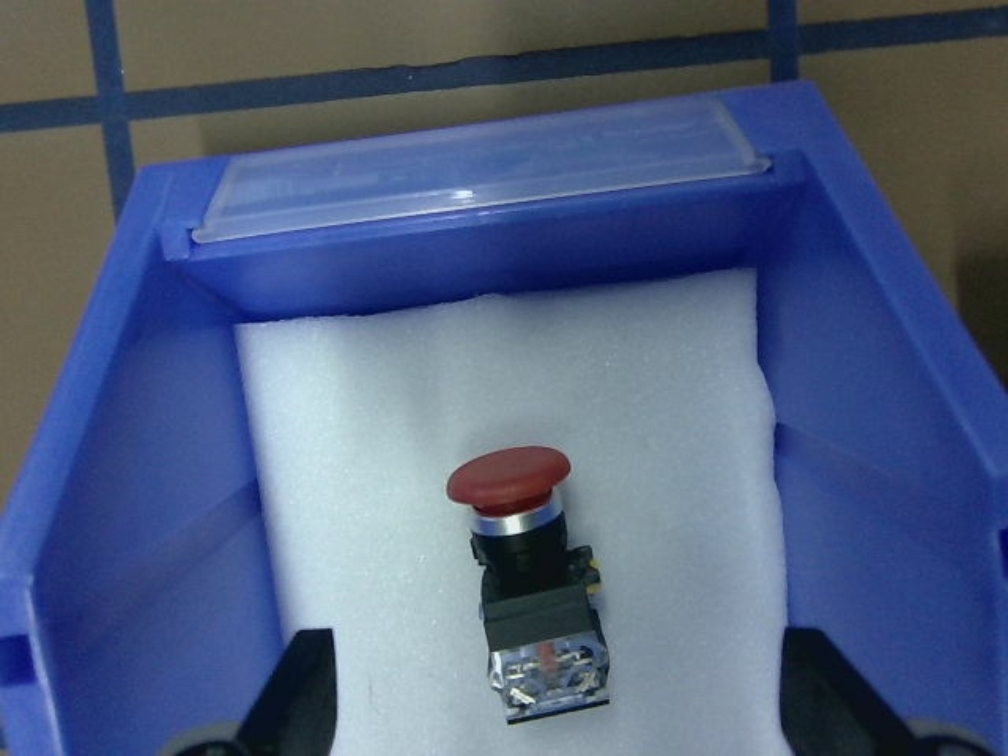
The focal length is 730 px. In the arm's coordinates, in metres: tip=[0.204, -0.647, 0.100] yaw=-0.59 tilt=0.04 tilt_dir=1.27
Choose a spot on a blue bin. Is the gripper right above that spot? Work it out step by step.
Blue bin: at (142, 629)
Spot straight below the gripper: (553, 559)
Gap right in the image ≈ -0.099 m
Gap up in the image ≈ 0.000 m
Image right, in the arm's axes = (cos(yaw), sin(yaw)) = (cos(-0.59), sin(-0.59)) = (0.831, -0.556)
Image up, in the arm's axes = (-sin(yaw), cos(yaw)) = (0.556, 0.831)
Move = gap right · image right + gap up · image up = -0.099 · (0.831, -0.556) + 0.000 · (0.556, 0.831) = (-0.082, 0.055) m
Goal = tip + move = (0.204, -0.647) + (-0.082, 0.055) = (0.122, -0.592) m
Length of the move = √((-0.082)² + 0.055²) = 0.099 m
Lined up (within 0.02 m)? 0.099 ≥ 0.02, so no
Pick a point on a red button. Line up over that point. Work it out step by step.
Red button: at (509, 481)
Spot straight below the gripper: (553, 559)
Gap right in the image ≈ -0.012 m
Gap up in the image ≈ 0.025 m
Image right, in the arm's axes = (cos(yaw), sin(yaw)) = (cos(-0.59), sin(-0.59)) = (0.831, -0.556)
Image up, in the arm's axes = (-sin(yaw), cos(yaw)) = (0.556, 0.831)
Move = gap right · image right + gap up · image up = -0.012 · (0.831, -0.556) + 0.025 · (0.556, 0.831) = (0.004, 0.027) m
Goal = tip + move = (0.204, -0.647) + (0.004, 0.027) = (0.208, -0.620) m
Length of the move = √(0.004² + 0.027²) = 0.027 m
Lined up before the move (within 0.02 m)? 0.027 ≥ 0.02, so no
